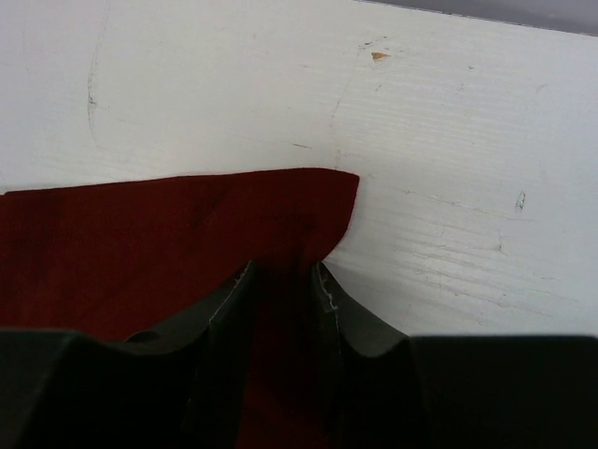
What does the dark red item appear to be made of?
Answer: Fabric or cloth
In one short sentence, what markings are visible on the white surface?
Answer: The white surface bears scratches, scuffs and a small brownish chip.
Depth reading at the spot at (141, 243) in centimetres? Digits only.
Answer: 16.2
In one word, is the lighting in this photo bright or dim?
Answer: Dim
